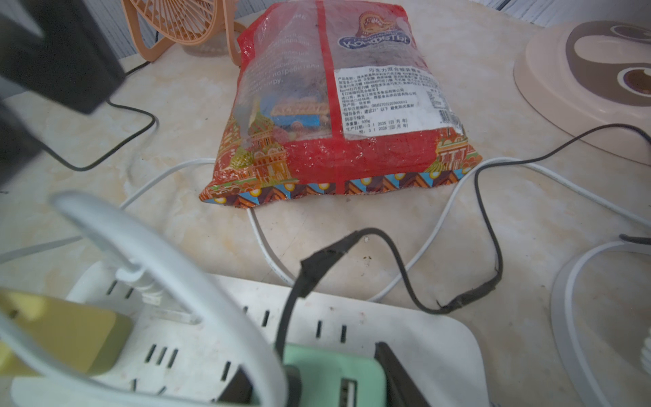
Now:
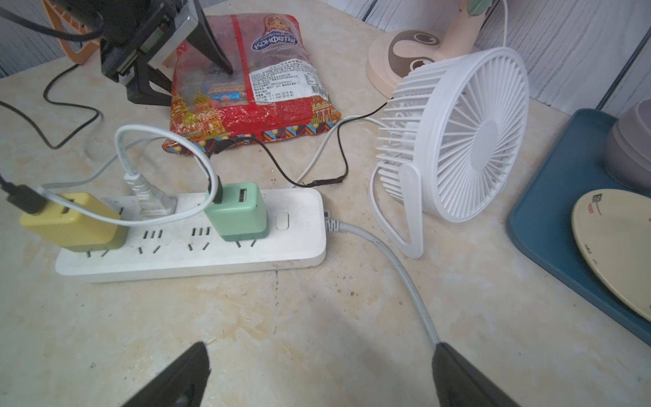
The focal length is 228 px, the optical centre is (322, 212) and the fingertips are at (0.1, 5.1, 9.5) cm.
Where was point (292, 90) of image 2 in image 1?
[406, 117]
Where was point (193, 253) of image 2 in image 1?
out of view
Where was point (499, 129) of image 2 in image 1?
out of view
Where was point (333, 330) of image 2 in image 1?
out of view
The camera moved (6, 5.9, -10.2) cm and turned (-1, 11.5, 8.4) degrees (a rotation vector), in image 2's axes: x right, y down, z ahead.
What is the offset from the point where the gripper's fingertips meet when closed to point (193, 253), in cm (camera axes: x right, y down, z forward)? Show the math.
Match in image 1: out of view, so can't triangulate
Depth: about 19.1 cm
Right of the camera: about -10.8 cm
Down from the camera: about 3.2 cm
Offset = (right, down, depth) - fingertips = (-10.8, 3.2, 19.1) - (0.1, 5.1, 9.5) = (-10.9, -1.9, 9.6) cm
Would closing now pinch that exact spot? no
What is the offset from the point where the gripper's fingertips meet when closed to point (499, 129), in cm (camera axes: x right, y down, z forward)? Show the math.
Match in image 1: out of view, so can't triangulate
Depth: about 19.0 cm
Right of the camera: about 14.9 cm
Down from the camera: about -6.5 cm
Offset = (right, down, depth) - fingertips = (14.9, -6.5, 19.0) - (0.1, 5.1, 9.5) = (14.8, -11.6, 9.5) cm
Would closing now pinch that exact spot? no
